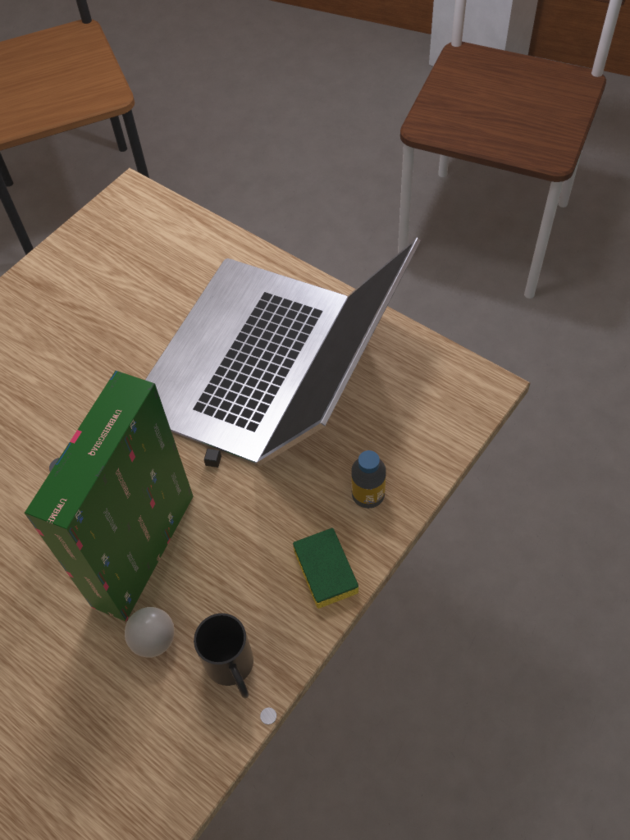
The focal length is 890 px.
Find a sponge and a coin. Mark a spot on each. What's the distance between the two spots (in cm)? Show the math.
Sponge: pixel (326, 568), depth ≈ 125.4 cm
Coin: pixel (268, 715), depth ≈ 117.6 cm
Offset across the image ≈ 19.7 cm
Depth offset = 125.4 - 117.6 = 7.8 cm
Straight-line distance = sqrt(offset across the image^2 + depth offset^2) = sqrt(19.7^2 + 7.8^2) = 21.2 cm
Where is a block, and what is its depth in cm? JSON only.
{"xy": [212, 458], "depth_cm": 136.7}
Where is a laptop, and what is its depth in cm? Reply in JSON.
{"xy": [267, 357], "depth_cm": 147.4}
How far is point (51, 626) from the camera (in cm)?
125.6
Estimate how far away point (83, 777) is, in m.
1.146
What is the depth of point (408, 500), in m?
1.338
